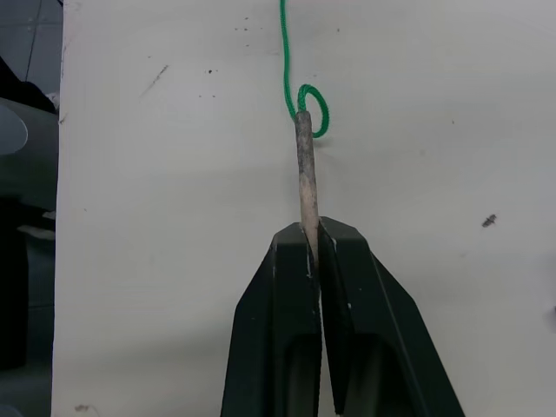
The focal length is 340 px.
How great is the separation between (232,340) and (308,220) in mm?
45

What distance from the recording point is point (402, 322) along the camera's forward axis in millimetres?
63

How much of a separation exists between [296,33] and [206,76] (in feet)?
0.161

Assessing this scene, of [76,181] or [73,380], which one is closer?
[73,380]

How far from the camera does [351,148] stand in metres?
0.141

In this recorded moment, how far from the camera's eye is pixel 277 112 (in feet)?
0.492

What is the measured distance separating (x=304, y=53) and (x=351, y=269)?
12.4 cm

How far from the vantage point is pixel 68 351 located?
11.5 centimetres

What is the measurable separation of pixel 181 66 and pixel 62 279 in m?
0.107

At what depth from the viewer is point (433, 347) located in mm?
61

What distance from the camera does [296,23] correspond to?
6.57 inches

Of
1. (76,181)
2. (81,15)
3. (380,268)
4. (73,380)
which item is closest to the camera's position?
(380,268)

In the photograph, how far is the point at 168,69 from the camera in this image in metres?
0.162

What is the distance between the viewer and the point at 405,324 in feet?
0.207

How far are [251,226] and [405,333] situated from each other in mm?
78

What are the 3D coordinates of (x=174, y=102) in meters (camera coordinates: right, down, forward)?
(-0.047, -0.047, 0.154)

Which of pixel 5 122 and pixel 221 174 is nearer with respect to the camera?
pixel 221 174

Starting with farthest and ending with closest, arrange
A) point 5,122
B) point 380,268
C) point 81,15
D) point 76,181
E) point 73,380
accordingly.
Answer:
point 5,122 > point 81,15 > point 76,181 > point 73,380 > point 380,268

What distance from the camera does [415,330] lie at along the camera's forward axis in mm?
63

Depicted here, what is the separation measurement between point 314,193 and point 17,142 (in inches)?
12.38

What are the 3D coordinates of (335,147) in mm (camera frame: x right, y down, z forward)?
(24, -24, 141)

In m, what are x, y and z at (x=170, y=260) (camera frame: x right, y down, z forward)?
(-0.040, 0.020, 0.126)

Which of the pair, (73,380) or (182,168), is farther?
(182,168)
